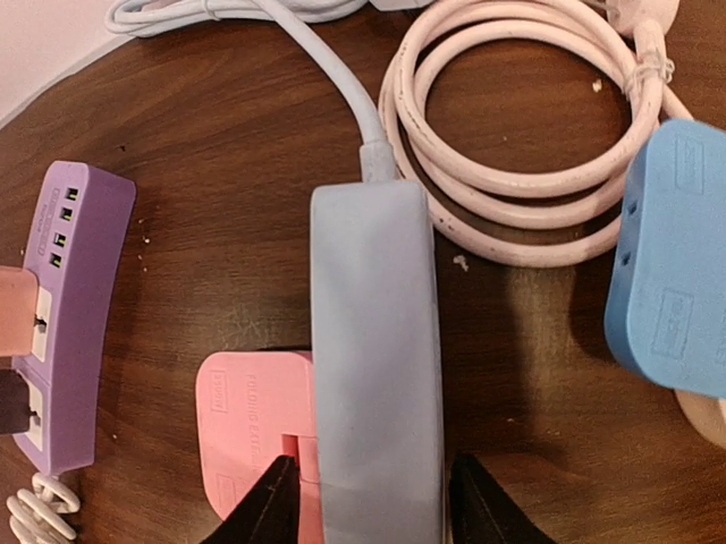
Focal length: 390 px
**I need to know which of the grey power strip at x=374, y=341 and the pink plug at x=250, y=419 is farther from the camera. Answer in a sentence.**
I think the pink plug.

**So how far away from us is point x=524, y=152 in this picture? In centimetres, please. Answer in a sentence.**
I'd estimate 12.1 cm.

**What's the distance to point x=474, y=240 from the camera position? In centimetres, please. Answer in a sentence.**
The camera is 11.7 cm from point x=474, y=240.

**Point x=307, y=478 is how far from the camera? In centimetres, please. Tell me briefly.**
Depth: 10.1 cm.

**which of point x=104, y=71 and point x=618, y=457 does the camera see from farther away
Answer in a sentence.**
The farther one is point x=104, y=71.

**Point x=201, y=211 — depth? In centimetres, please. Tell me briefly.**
Approximately 15.1 cm.

